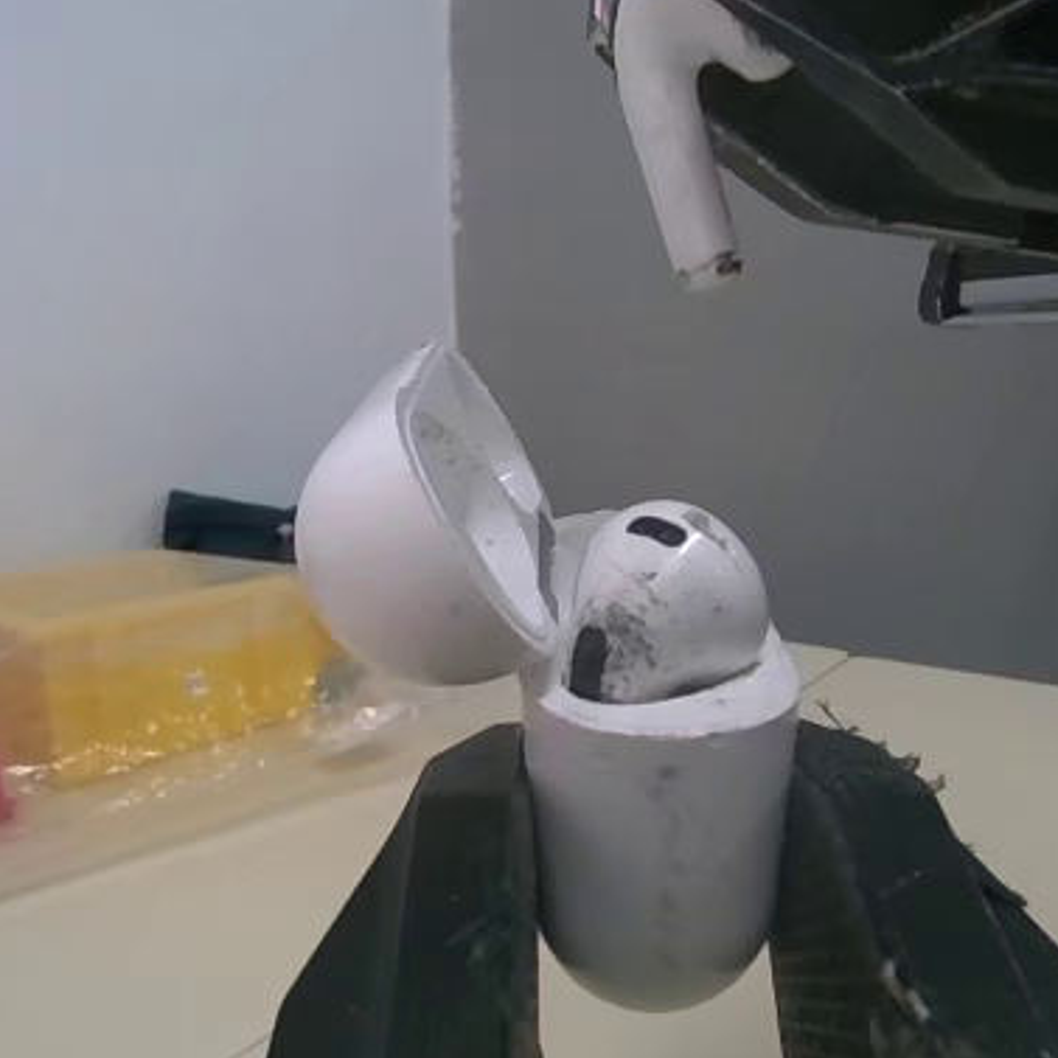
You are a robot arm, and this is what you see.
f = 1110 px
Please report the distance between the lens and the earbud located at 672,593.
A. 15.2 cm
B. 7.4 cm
B
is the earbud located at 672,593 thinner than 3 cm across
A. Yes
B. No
A
